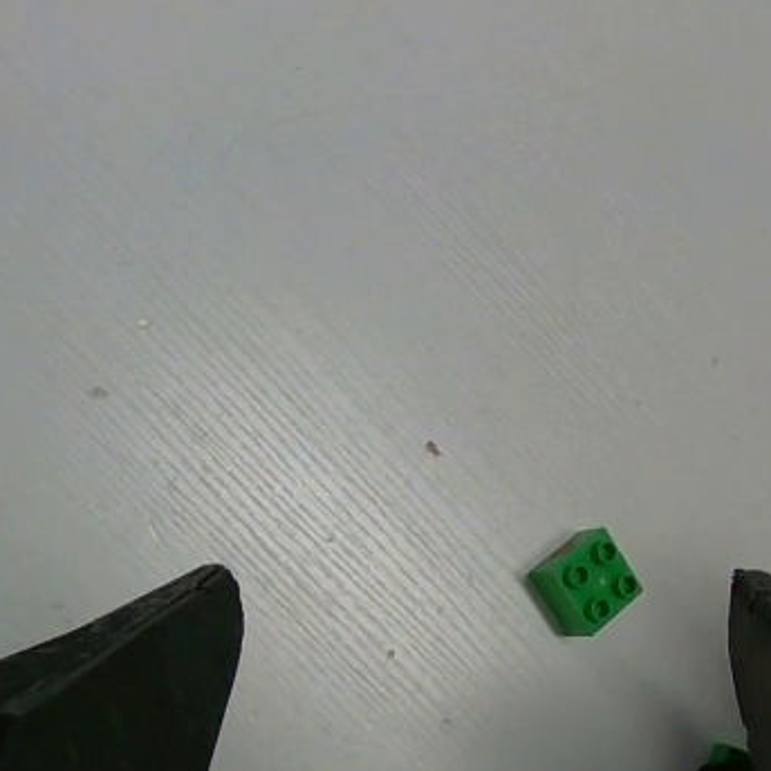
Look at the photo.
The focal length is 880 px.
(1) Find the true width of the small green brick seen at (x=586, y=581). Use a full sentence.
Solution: From the image, the width of the small green brick seen at (x=586, y=581) is estimated at 3.7 centimetres.
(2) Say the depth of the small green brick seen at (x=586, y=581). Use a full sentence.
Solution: The distance from the camera to the small green brick seen at (x=586, y=581) is 34.4 centimetres.
